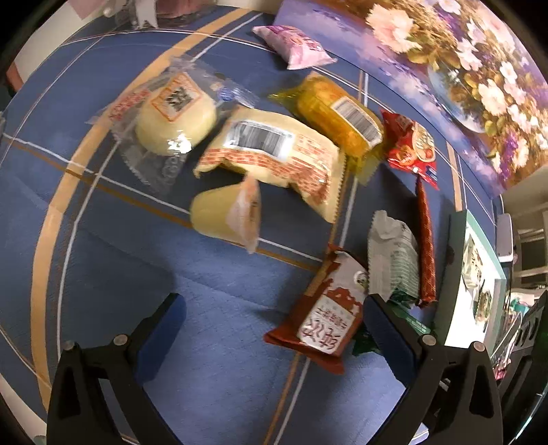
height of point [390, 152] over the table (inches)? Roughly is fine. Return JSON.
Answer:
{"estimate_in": 1}
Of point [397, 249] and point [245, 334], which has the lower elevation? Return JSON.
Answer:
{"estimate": "point [245, 334]"}
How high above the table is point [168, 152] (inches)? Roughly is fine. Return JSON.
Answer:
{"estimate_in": 1}
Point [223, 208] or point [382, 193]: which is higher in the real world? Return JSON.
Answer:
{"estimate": "point [223, 208]"}
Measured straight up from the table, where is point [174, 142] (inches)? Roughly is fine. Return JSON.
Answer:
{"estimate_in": 1}
